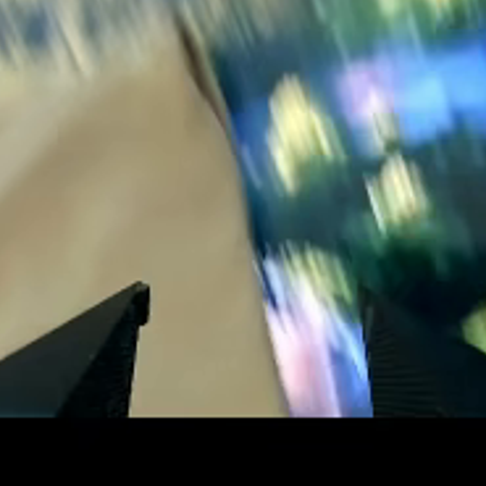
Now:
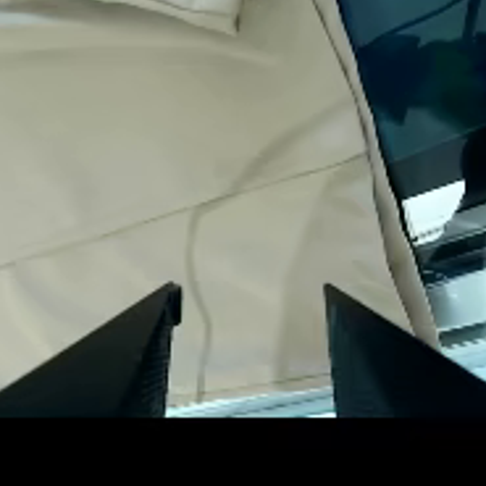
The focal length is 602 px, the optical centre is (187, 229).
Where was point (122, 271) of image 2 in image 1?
out of view
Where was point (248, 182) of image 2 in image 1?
out of view
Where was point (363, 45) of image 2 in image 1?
out of view
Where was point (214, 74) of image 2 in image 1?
out of view
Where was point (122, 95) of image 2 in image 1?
out of view
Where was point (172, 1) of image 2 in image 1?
out of view
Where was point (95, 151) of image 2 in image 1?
out of view
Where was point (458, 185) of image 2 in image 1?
out of view
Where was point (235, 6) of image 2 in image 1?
out of view
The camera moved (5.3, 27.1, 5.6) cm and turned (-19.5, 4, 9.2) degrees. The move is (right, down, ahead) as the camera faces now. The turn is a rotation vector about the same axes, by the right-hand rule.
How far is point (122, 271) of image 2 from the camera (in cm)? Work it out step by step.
Match in image 1: out of view, so can't triangulate
Depth by eye ≈ 34.8 cm
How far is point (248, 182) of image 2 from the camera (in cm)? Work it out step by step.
Match in image 1: out of view, so can't triangulate
Depth by eye ≈ 30.1 cm
